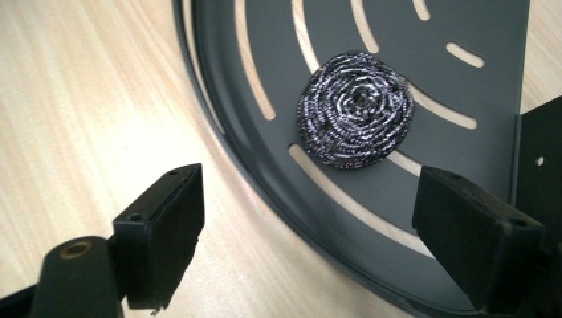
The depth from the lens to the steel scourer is 140 millimetres.
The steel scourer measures 57 millimetres across.
